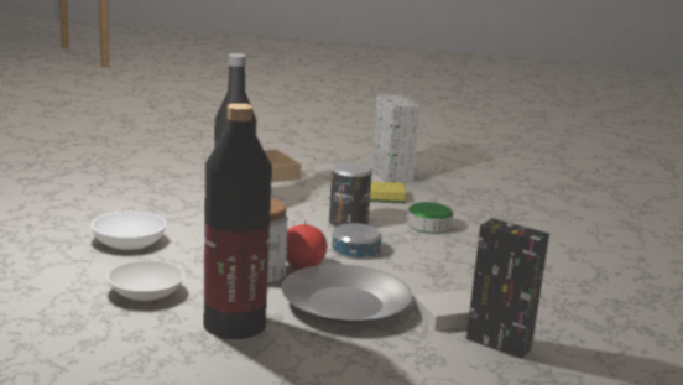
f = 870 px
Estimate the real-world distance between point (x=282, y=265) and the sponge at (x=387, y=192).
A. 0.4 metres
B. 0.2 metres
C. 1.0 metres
A
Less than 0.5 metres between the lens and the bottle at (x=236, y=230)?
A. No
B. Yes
A
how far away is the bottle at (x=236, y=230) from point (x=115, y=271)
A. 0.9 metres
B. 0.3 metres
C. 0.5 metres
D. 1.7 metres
B
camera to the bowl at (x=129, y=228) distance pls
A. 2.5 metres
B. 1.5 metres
B
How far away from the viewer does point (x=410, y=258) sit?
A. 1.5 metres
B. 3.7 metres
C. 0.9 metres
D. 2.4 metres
A
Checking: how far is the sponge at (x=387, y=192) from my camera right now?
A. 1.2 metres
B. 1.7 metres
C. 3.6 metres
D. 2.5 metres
B
